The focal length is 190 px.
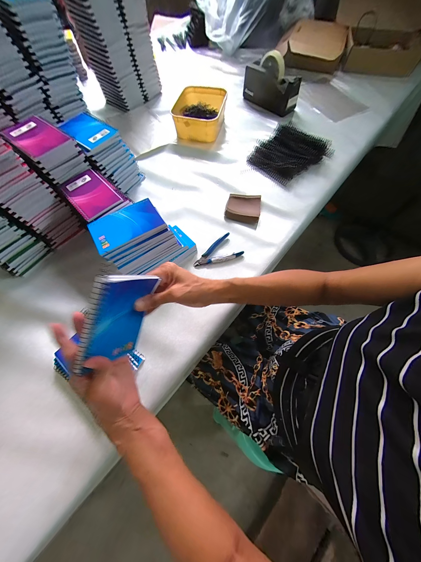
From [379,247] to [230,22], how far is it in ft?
5.23

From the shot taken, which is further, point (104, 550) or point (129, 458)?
point (104, 550)

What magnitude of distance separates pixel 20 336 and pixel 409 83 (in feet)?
5.38

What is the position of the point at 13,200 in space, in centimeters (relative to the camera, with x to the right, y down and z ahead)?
(-37.8, -15.5, 35.7)

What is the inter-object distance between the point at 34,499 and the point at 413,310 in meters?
0.57

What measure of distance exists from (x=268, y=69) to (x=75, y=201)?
2.548ft

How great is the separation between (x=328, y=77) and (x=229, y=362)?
123.8cm

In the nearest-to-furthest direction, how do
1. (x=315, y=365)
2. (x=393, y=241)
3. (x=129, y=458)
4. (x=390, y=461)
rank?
(x=390, y=461) < (x=129, y=458) < (x=315, y=365) < (x=393, y=241)

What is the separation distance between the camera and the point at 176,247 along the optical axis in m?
0.41

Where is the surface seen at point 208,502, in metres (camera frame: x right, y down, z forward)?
(-0.002, 0.290, 0.244)

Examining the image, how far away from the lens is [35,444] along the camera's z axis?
0.31m

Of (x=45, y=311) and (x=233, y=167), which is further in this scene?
(x=233, y=167)

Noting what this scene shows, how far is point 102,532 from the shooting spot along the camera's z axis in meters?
0.93

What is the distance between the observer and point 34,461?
11.77 inches

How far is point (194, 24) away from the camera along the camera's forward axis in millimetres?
902

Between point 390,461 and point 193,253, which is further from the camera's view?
point 193,253

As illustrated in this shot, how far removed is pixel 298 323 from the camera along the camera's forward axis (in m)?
0.50

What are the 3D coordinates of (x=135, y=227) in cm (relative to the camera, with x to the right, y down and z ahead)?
(-14.5, -10.3, 35.9)

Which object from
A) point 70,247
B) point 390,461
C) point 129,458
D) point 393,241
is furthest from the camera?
point 393,241

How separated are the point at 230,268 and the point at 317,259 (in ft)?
4.16

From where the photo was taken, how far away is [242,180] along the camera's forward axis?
1.801 ft

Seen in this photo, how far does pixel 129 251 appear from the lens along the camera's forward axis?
36.2 centimetres

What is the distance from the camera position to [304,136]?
560 mm
